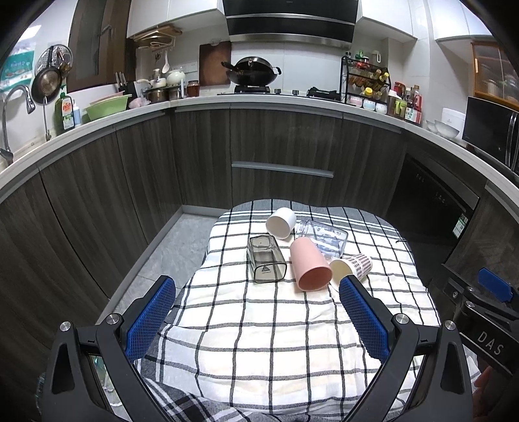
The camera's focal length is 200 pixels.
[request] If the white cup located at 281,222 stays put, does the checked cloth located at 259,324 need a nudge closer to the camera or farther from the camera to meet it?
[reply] farther
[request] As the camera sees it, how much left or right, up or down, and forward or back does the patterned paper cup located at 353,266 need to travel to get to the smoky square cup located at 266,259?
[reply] 17.3 cm to the left, then 0.5 cm up, then 7.3 cm forward
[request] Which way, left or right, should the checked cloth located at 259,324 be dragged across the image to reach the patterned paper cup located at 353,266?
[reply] right
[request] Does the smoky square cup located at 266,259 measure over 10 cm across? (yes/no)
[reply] no
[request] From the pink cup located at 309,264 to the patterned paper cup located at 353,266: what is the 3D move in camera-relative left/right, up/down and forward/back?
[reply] 9.2 cm to the right, then 0.7 cm down, then 0.7 cm back
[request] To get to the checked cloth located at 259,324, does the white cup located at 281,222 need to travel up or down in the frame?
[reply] down
